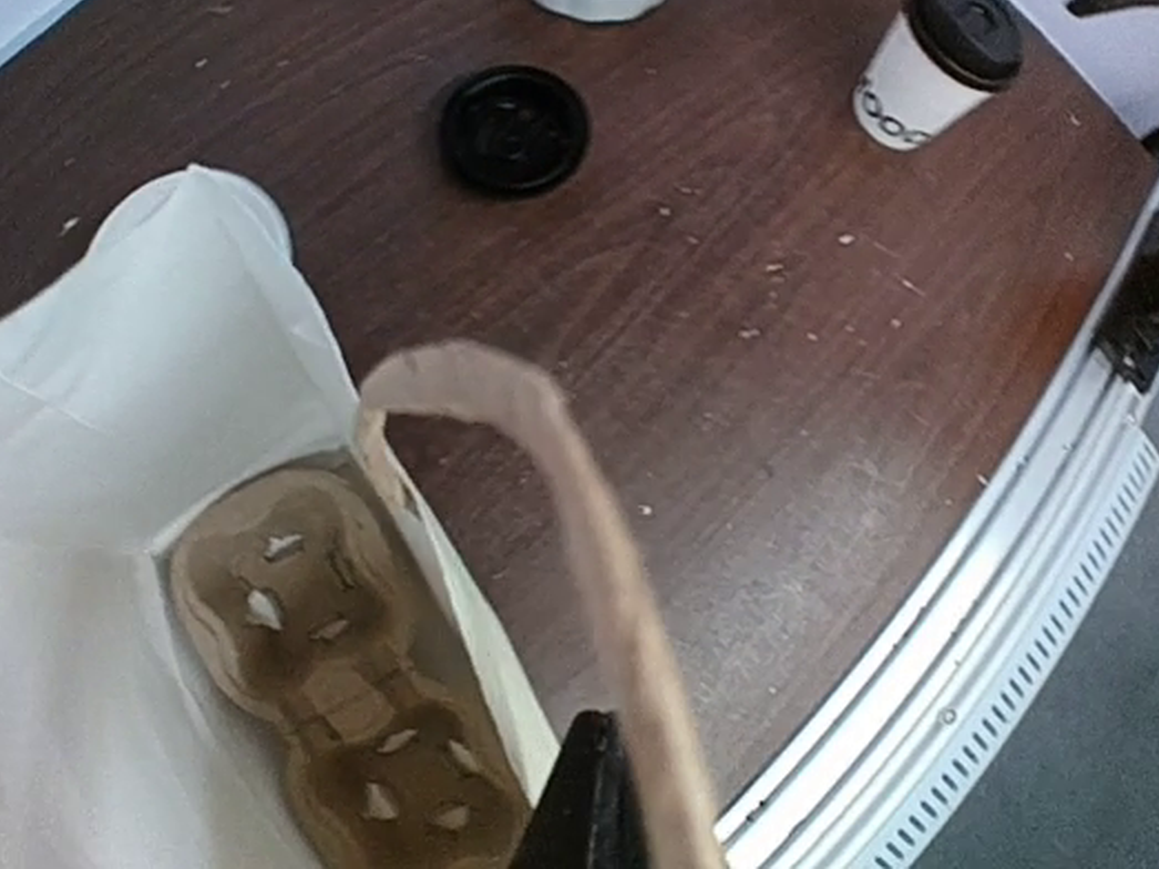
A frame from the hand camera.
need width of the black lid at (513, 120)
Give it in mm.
About 89 millimetres, judging by the image.
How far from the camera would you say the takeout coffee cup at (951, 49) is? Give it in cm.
39.3 centimetres or so.
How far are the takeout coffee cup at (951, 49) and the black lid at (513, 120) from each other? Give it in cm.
27.4 centimetres or so.
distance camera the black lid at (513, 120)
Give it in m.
Approximately 0.444 metres.
